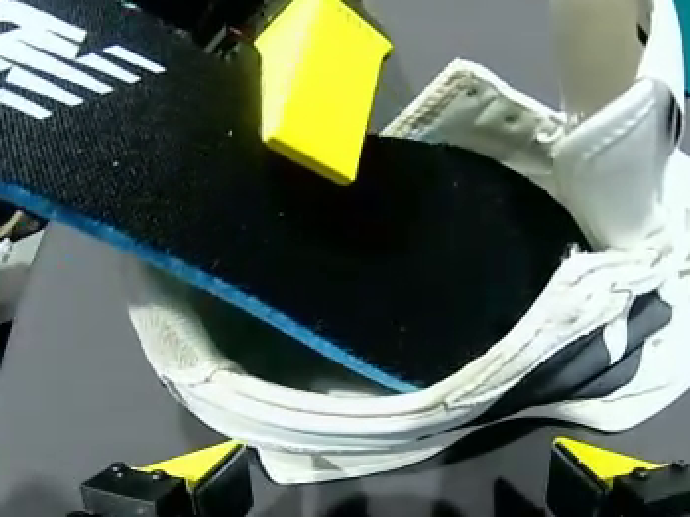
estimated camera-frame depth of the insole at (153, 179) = 6.2 cm
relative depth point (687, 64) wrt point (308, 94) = 18.2 cm
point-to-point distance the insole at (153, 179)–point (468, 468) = 16.4 cm
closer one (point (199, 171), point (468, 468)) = point (199, 171)
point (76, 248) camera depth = 30.5 cm
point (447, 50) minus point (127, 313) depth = 10.8 cm
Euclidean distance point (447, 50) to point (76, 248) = 37.4 cm
